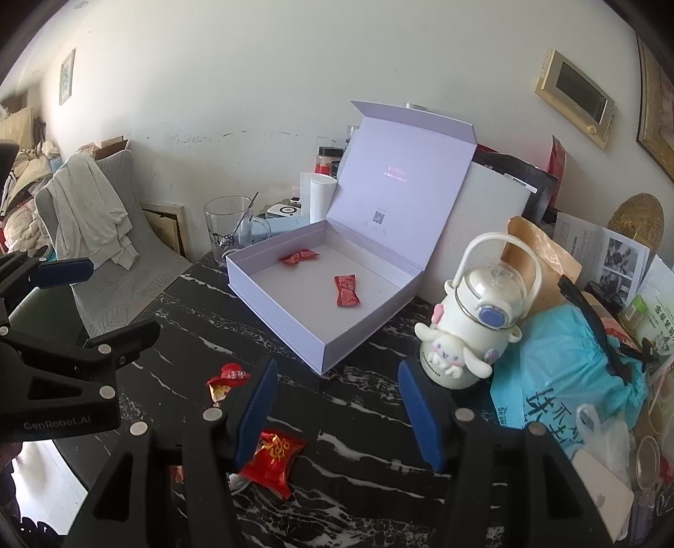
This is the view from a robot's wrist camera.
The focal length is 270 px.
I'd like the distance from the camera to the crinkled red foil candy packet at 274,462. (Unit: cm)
18.4

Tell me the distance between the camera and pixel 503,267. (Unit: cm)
23.9

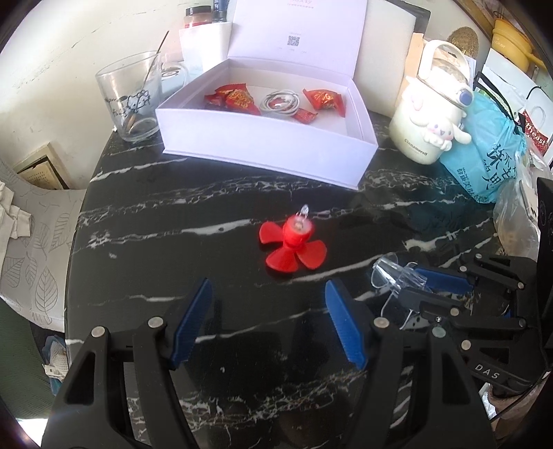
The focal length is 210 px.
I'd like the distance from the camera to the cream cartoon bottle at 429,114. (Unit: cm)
18.2

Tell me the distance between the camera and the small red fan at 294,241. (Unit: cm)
14.7

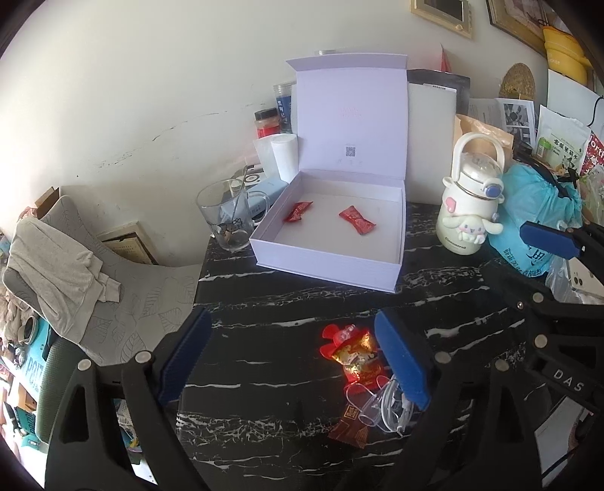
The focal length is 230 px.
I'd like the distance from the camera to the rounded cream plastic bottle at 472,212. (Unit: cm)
25.3

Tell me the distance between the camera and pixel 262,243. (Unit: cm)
33.5

